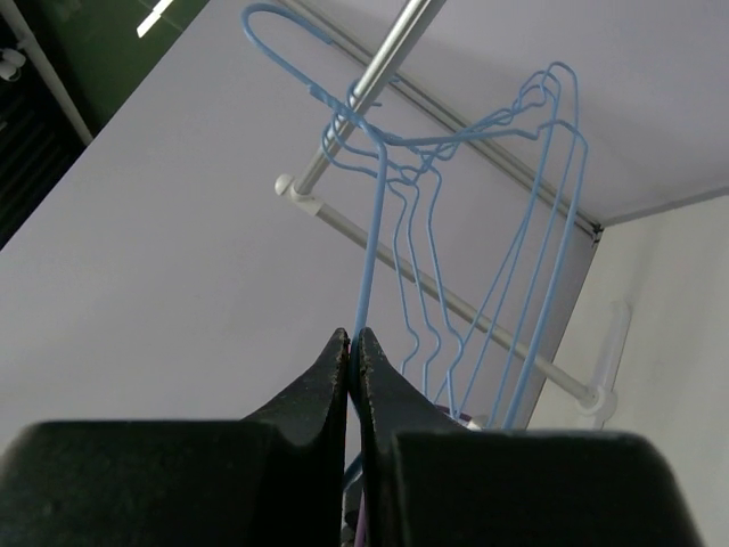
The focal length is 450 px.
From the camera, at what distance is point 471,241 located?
0.939 m

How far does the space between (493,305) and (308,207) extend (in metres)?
0.527

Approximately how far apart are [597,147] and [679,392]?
1.497ft

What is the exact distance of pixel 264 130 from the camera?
84.5 cm

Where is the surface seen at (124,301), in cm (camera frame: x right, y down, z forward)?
(-39.8, 4.0, 73.6)

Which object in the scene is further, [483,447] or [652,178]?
[652,178]

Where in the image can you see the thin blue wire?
(370,256)

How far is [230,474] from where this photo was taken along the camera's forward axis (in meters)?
0.032

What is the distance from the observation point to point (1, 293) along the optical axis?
689 mm

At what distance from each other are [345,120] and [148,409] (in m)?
0.591

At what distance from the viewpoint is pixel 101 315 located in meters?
0.723

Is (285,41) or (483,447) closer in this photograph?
(483,447)

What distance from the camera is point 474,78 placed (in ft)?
2.734

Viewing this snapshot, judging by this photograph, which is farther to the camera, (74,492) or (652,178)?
(652,178)

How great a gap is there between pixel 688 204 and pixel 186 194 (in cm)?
90.6

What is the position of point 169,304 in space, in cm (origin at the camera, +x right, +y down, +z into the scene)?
(-33.2, 4.7, 75.5)

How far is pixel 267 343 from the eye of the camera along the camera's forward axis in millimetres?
794

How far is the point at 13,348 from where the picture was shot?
68.2cm
